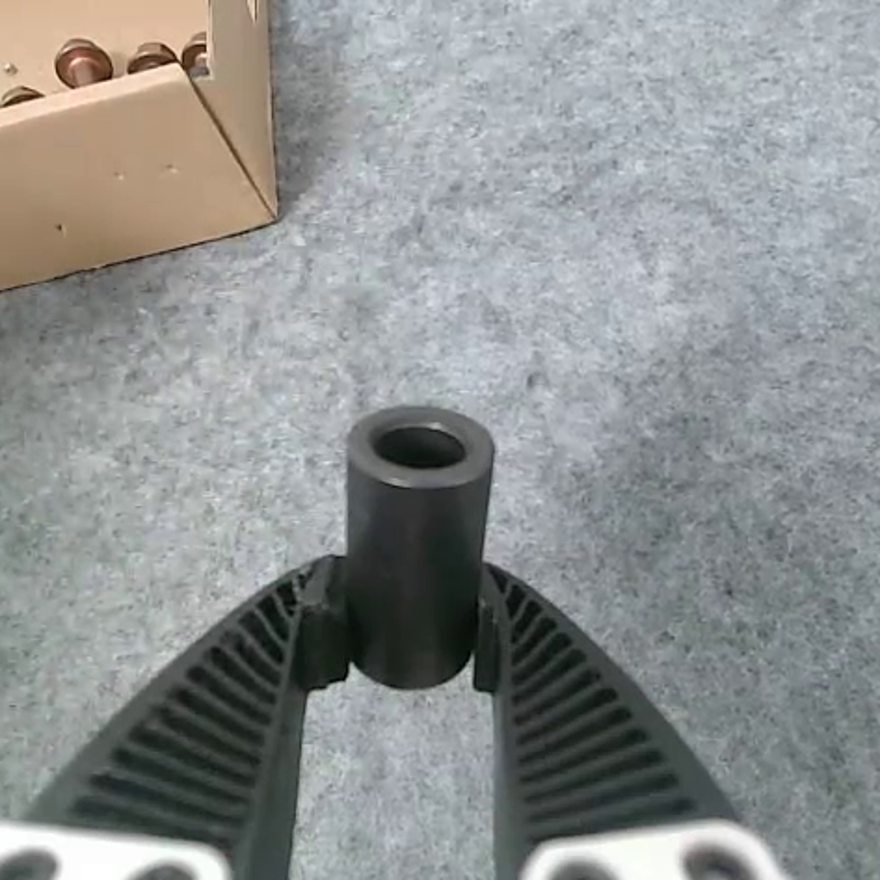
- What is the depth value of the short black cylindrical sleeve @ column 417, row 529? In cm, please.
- 11.1 cm.
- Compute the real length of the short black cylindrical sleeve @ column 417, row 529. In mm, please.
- 42 mm.
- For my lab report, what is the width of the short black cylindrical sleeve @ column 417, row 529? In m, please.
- 0.019 m.
